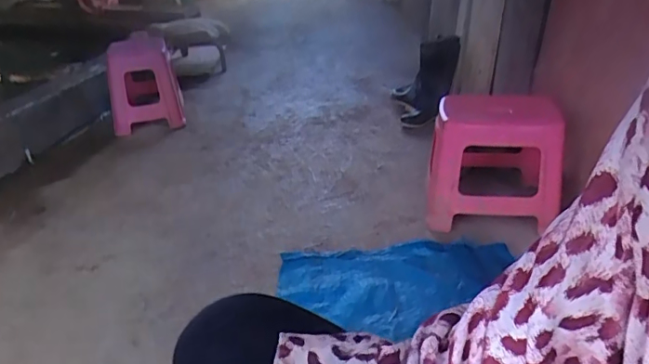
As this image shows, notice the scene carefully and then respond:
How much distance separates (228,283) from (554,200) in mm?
866

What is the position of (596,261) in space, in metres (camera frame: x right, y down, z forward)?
(0.138, 0.040, 0.262)

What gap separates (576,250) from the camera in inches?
10.42

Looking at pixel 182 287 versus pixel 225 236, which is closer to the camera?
pixel 182 287

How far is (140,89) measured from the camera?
249.2cm

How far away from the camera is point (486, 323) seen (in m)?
0.316

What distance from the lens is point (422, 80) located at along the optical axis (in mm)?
2030

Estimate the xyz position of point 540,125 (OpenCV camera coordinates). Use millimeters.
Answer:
(510, -133, 1221)

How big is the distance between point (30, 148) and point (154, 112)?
48.6cm

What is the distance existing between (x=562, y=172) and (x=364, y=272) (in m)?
0.542

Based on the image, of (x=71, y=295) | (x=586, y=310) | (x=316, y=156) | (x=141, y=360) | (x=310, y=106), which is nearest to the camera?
(x=586, y=310)

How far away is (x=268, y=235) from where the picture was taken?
1442 millimetres

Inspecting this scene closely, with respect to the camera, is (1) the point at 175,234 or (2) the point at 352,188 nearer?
(1) the point at 175,234

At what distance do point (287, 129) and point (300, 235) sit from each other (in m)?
0.785

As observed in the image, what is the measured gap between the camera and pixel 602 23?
46.93 inches

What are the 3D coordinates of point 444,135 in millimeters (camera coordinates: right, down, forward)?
(301, -117, 1294)

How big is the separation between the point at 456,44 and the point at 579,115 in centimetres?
77.1

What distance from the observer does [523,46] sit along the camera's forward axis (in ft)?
5.069

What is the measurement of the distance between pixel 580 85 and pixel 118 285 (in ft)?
4.009

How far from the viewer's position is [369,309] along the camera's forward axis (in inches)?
45.44

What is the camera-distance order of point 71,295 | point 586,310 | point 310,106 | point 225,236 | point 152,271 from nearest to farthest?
point 586,310 < point 71,295 < point 152,271 < point 225,236 < point 310,106

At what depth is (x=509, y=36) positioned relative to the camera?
1584 mm

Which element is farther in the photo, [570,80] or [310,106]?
[310,106]
